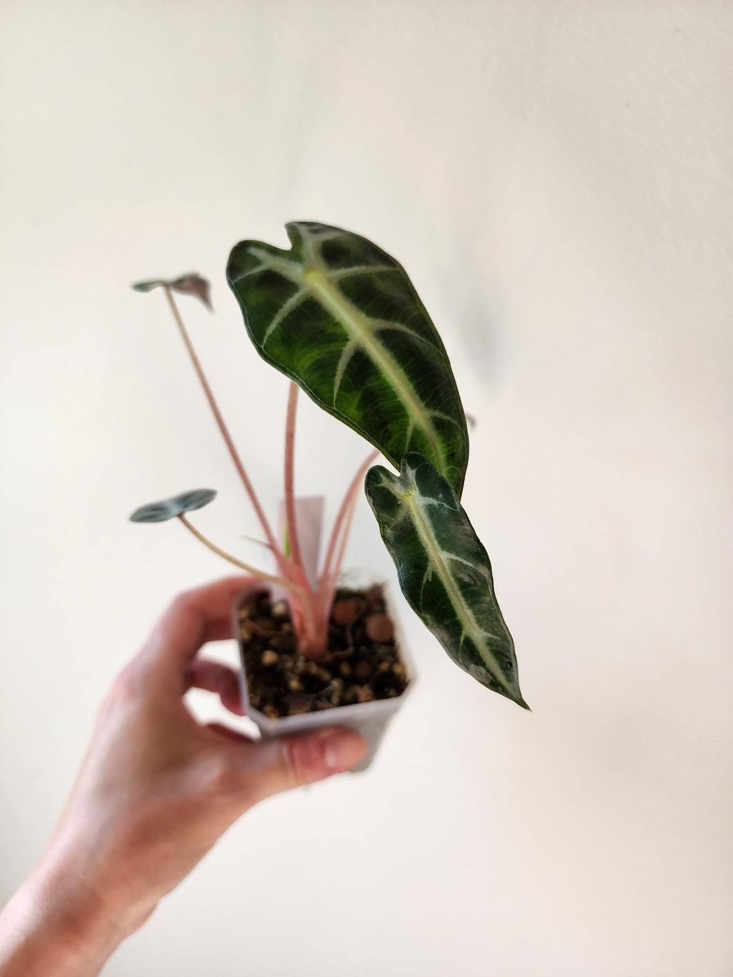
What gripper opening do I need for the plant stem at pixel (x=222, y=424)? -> 0.1in
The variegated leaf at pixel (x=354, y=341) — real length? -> 3.7in
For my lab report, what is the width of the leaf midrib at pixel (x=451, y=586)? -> 0.1in
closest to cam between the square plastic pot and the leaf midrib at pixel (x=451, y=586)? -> the leaf midrib
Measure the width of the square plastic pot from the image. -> 2.9in
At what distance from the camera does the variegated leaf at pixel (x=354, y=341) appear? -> 9.8in
